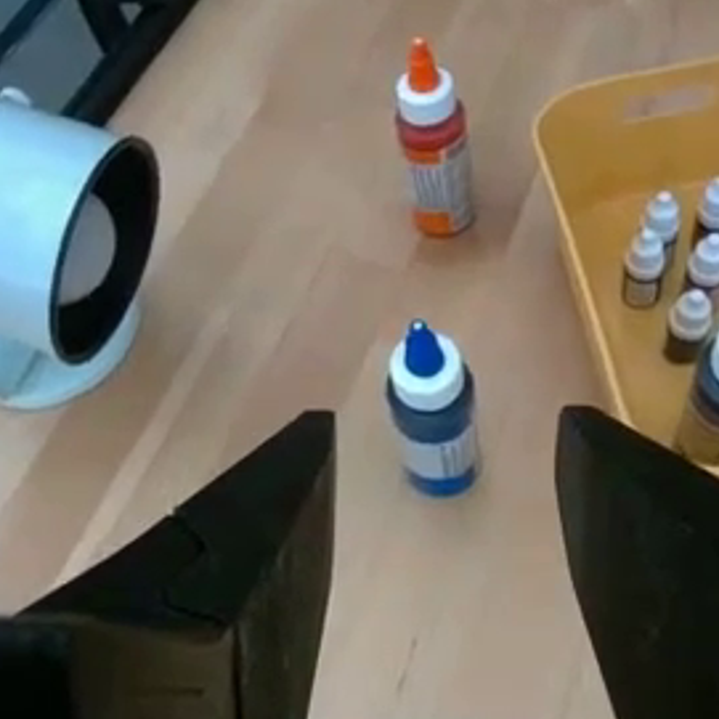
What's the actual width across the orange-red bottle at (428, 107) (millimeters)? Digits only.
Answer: 33
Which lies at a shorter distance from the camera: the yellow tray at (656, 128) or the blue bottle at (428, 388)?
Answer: blue bottle
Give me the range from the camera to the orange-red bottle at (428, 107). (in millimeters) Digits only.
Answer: 406
